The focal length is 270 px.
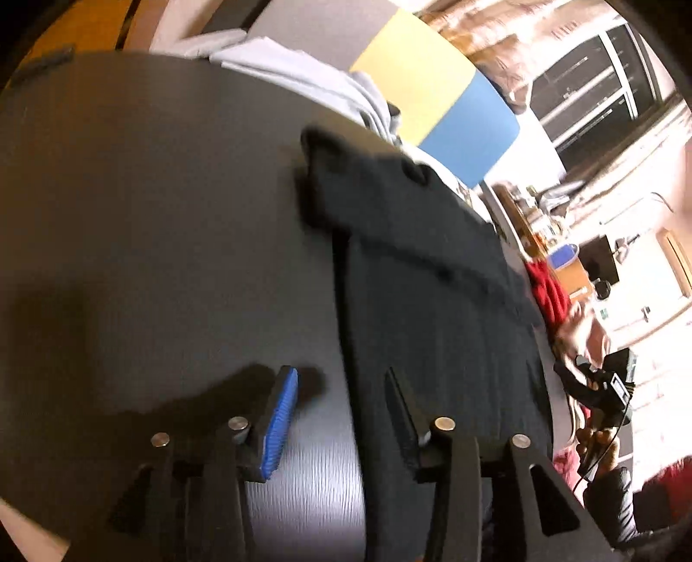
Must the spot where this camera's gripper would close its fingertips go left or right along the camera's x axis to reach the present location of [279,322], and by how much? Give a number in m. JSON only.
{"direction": "left", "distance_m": 0.039}

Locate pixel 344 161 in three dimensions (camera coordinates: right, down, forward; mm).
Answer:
(5, -143, 249)

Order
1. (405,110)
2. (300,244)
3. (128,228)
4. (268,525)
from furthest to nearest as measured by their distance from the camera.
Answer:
(405,110)
(300,244)
(128,228)
(268,525)

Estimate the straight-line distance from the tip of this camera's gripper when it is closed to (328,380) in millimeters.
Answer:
49

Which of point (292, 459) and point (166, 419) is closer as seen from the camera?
point (166, 419)

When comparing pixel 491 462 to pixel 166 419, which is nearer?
pixel 491 462

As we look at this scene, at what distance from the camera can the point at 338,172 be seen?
244 mm

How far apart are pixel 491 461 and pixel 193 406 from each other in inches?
5.56

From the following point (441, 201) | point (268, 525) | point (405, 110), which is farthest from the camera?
point (405, 110)

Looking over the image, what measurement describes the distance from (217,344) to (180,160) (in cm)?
17.0

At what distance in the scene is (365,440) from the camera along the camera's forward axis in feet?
0.54

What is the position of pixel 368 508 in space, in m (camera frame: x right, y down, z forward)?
(0.020, 0.142, 0.142)

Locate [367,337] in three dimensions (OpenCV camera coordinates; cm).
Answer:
(2.2, 2.7, 20.1)

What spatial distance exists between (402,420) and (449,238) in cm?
26.4

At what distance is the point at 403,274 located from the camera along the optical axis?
25.0cm

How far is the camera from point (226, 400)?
0.13 metres

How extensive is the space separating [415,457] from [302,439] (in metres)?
0.09

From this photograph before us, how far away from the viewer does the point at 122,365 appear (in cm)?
10.7

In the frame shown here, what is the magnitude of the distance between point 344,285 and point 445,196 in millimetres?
233

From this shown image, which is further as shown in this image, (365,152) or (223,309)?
(365,152)

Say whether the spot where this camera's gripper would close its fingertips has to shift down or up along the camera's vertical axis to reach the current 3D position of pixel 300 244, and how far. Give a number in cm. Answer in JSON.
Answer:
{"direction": "up", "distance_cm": 8.2}

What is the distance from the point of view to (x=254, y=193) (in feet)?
0.70

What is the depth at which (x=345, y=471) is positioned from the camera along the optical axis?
15.0 cm

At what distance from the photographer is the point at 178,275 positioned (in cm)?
14.9

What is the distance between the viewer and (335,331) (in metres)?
0.20

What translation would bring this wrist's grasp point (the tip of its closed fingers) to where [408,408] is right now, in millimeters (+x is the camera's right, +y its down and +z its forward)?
(26, 5, -39)

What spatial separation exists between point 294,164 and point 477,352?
0.957ft
